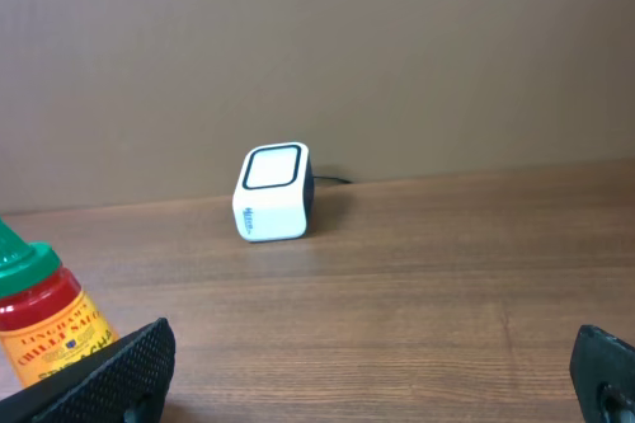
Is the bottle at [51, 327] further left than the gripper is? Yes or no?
Yes.
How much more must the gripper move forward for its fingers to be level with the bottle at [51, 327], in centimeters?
Approximately 10.8cm.
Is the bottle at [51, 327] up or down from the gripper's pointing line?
Down.
